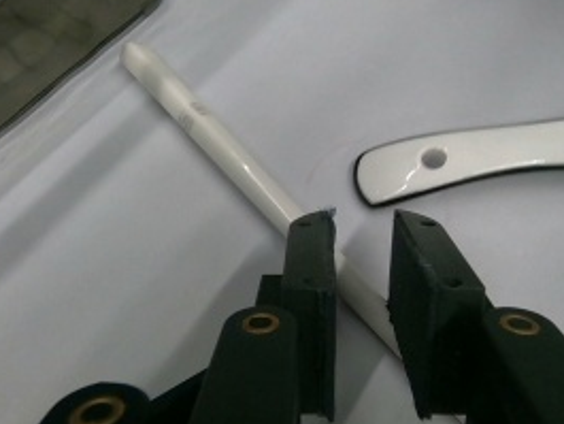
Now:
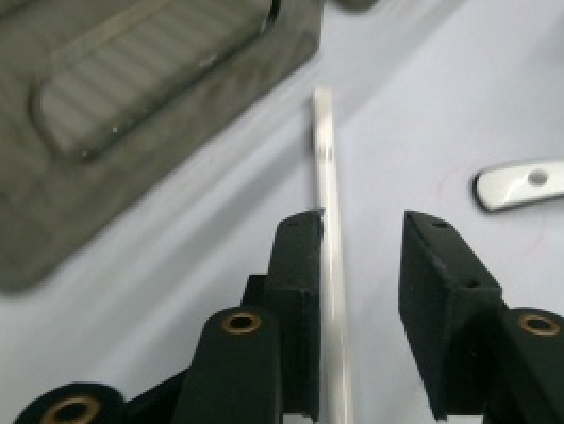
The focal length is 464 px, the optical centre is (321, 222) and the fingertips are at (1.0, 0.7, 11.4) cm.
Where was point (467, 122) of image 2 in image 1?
[355, 83]
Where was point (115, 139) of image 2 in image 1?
out of view
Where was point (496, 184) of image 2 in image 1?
[382, 169]
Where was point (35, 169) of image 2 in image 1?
out of view
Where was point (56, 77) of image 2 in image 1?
out of view
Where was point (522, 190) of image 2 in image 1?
[413, 177]
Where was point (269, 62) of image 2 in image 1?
[87, 14]
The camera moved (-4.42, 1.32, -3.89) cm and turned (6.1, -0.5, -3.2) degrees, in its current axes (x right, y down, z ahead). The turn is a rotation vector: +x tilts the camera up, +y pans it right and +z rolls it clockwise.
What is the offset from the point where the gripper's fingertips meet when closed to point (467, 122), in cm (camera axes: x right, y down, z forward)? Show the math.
Same point in image 1: (355, 83)
Lens distortion: small
Without the rotation = (355, 83) rotated by (-6.1, 0.5, 3.2) degrees = (364, 137)
Disparity in x = 364 - 467 = -103 px
Pixels from centre = 364 - 321 = 43 px
Depth = (focal length * move right - pixels from centre * move ahead) / disparity = (464 * (-4.42) - 43 * (-3.89)) / (-103) = (-2050.88 - (-167.27)) / (-103) = -1883.61 / (-103) = 18.3 cm
Right of the camera = (x - centre x) * depth / focal length = (467 - 321) * 18.3 / 464 = 5.8 cm
Down from the camera = (y - centre y) * depth / focal length = (122 - 222) * 18.3 / 464 = -3.9 cm
Offset = (right, down, depth) - fingertips = (5.8, -3.9, 18.3) - (1.0, 0.7, 11.4) = (4.8, -4.6, 6.9) cm
Is that point where the fingertips would close? no
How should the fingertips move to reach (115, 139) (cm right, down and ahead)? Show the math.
Same point in image 1: out of view, so can't triangulate
Depth by eye: about 12.6 cm
Right of the camera = (x - centre x) * depth / focal length = (115 - 321) * 12.6 / 464 = -5.6 cm
Down from the camera = (y - centre y) * depth / focal length = (139 - 222) * 12.6 / 464 = -2.3 cm
Offset = (right, down, depth) - fingertips = (-5.6, -2.3, 12.6) - (1.0, 0.7, 11.4) = (-6.6, -3.0, 1.2) cm
Is that point where the fingertips would close? no
